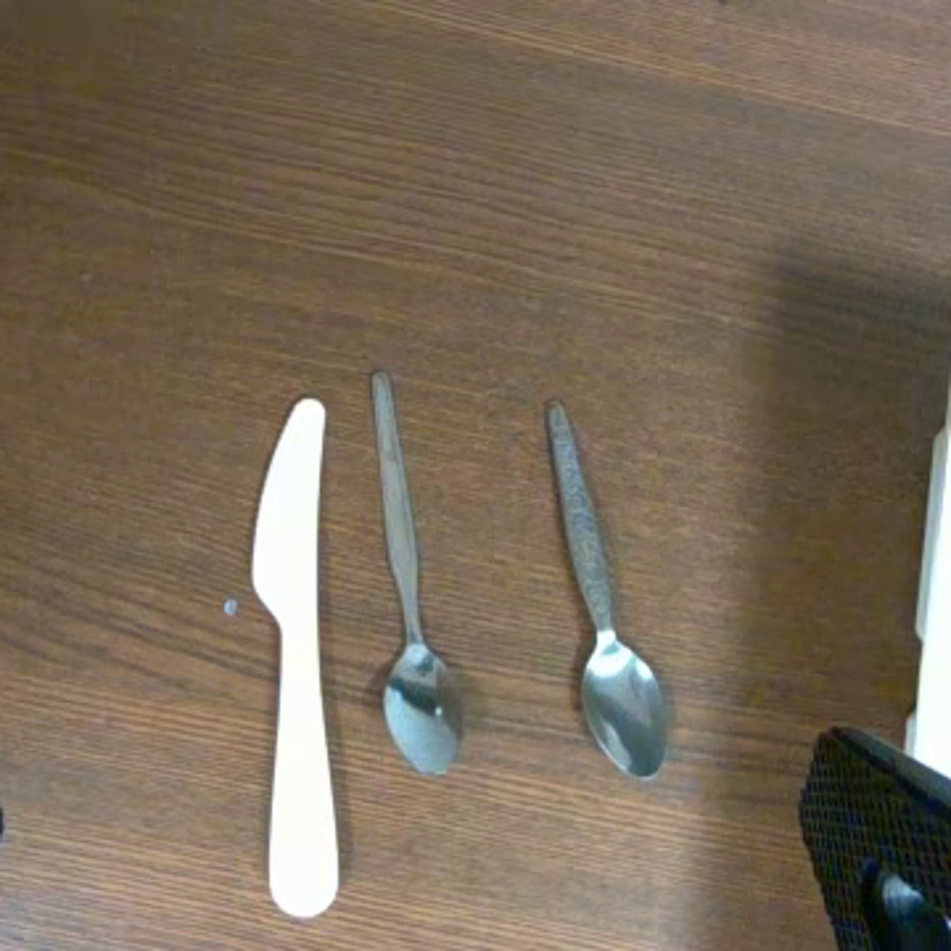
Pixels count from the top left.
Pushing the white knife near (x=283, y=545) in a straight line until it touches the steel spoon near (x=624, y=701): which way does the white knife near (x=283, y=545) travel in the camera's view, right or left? Right.
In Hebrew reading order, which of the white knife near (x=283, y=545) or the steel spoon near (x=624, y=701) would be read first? The steel spoon.
